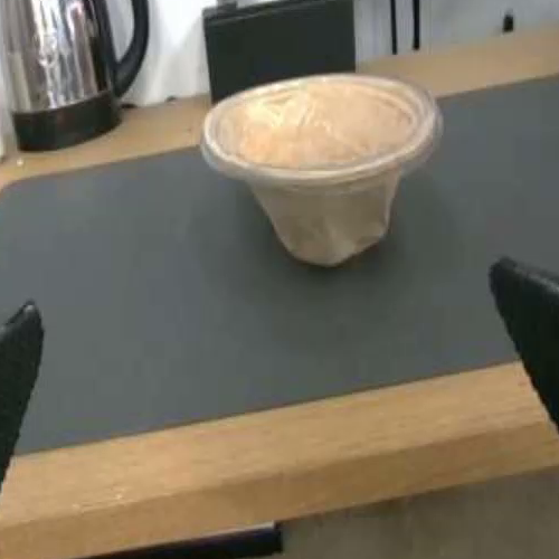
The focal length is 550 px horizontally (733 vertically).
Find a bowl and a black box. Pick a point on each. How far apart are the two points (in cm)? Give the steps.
Bowl: pixel (324, 145), depth ≈ 44.0 cm
Black box: pixel (294, 37), depth ≈ 72.0 cm
Gap across the image ≈ 14.9 cm
Depth gap = 72.0 − 44.0 = 28.0 cm
Distance = √(gap across the image² + depth gap²) = √(14.9² + 28.0²) = 31.7 cm
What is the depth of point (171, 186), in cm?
52.6
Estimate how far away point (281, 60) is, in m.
0.728
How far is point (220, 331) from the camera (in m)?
0.315
